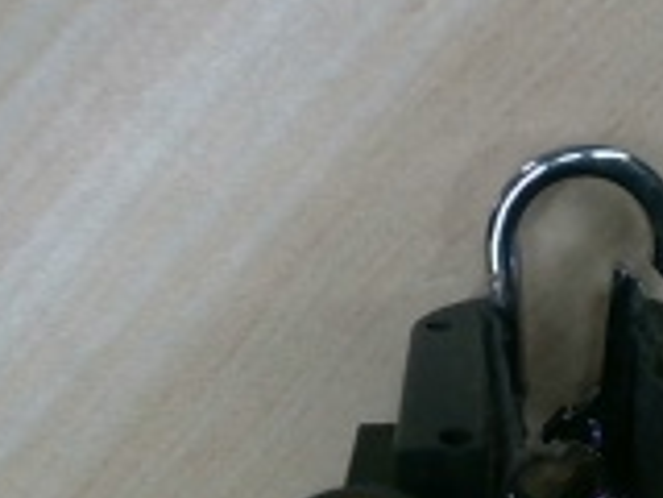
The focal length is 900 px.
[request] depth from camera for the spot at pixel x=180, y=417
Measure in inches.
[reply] It's about 4.5 inches away.
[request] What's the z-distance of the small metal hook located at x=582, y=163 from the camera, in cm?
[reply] It's 9.6 centimetres away.
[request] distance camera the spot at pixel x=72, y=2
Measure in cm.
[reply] Depth: 10.9 centimetres.
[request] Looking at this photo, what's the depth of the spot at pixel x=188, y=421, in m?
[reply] Approximately 0.115 metres.
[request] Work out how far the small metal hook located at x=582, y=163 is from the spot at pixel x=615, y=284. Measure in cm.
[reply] Straight line: 1.6 centimetres.
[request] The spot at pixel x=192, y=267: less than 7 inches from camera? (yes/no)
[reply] Yes
